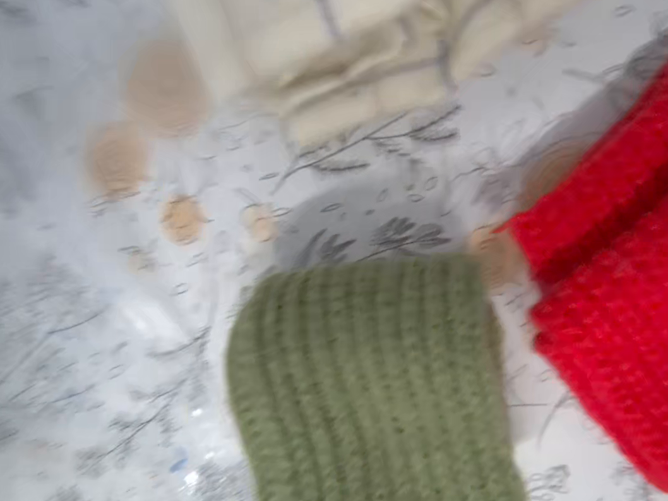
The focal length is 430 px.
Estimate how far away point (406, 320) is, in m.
0.15
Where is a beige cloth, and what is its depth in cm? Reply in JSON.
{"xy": [339, 17], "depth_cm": 13.9}
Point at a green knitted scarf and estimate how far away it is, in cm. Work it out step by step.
Pixel: (364, 364)
Edges: (245, 446), (505, 405)
Size in pixels = sqrt((505 - 245)**2 + (446 - 405)**2) = 263 px
Physical size ~ 9.8 cm
Depth = focal length * physical size / size in pixels = 430 * 9.8 / 263 = 16.0 cm
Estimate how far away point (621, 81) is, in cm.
17.2
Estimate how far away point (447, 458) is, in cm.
15.0
